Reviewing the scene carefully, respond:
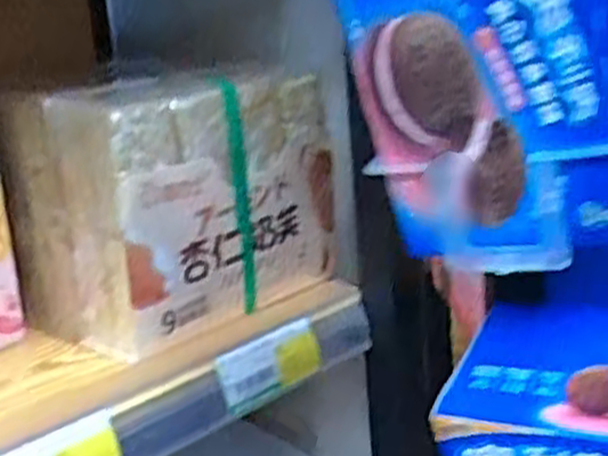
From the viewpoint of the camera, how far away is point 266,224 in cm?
56.9

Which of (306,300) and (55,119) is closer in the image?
(55,119)

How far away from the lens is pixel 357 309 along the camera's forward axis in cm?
58.7

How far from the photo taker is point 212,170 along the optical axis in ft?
1.720

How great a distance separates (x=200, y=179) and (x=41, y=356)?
14.6 centimetres

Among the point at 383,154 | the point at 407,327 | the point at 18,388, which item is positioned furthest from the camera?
the point at 407,327

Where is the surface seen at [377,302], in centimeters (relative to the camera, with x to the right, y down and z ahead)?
(4.8, 4.9, 57.3)

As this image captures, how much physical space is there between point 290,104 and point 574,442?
1.032 feet

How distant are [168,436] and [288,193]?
0.583 ft

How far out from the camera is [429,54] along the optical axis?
298 mm

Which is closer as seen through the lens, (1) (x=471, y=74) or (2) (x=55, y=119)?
(1) (x=471, y=74)

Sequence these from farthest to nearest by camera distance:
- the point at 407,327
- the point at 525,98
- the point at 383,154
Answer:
the point at 407,327
the point at 383,154
the point at 525,98

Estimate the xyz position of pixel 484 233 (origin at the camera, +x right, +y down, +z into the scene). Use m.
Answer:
(0.067, 0.002, 0.322)

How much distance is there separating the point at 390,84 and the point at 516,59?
48mm

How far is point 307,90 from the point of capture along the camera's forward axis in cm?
57.5

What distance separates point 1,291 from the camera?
54.0 cm

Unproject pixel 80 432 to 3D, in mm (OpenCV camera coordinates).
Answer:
(-114, 105, 447)

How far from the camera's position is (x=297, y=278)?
0.588 m

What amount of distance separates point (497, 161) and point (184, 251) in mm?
261

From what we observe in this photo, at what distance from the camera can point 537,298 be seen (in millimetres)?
387

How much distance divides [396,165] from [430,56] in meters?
0.045

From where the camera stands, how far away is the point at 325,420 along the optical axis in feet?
2.144
